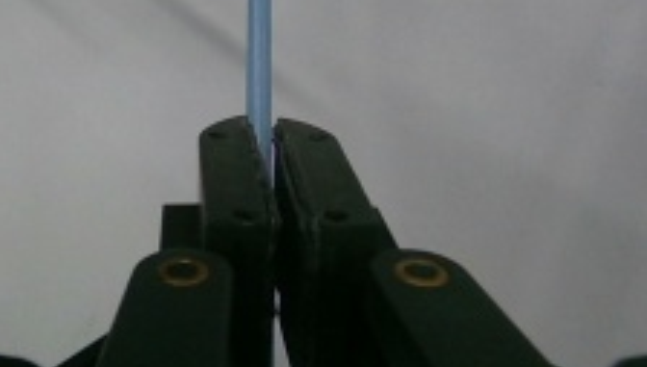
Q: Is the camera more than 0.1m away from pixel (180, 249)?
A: No.
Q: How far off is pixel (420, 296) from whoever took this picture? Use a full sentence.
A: The distance between the camera and pixel (420, 296) comes out to 0.071m.
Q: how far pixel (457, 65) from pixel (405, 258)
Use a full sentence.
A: As the crow flies, pixel (457, 65) to pixel (405, 258) is 0.094m.
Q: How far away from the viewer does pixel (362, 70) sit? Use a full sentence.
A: Pixel (362, 70) is at a depth of 0.160m.
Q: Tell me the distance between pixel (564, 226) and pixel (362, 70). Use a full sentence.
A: The distance of pixel (564, 226) from pixel (362, 70) is about 0.057m.
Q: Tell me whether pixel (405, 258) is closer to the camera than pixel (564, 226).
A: Yes.
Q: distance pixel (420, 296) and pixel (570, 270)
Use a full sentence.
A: The Euclidean distance from pixel (420, 296) to pixel (570, 270) measures 0.086m.
